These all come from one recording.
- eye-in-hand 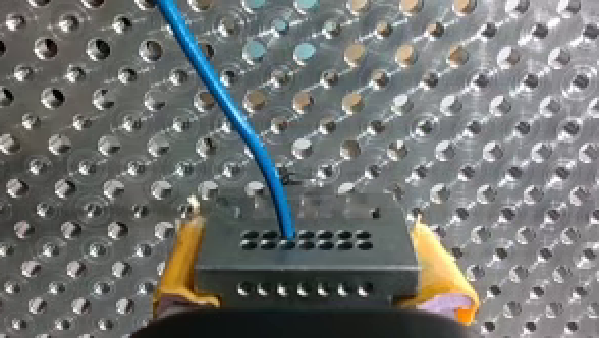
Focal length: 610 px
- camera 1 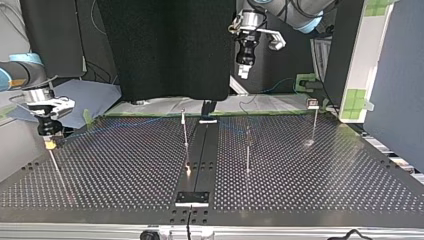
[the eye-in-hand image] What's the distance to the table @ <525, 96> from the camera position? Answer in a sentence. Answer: I'd say 25.1 cm.
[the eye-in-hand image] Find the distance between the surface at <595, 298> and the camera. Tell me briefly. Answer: 29.2 cm from the camera.
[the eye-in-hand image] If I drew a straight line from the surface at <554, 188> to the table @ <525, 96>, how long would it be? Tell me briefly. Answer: Looks like 4.6 cm.
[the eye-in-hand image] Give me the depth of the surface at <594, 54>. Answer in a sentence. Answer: It's 24.5 cm away.
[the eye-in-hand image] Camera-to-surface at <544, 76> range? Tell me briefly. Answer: 24.8 cm from the camera.
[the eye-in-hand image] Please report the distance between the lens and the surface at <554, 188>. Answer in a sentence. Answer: The depth is 26.9 cm.
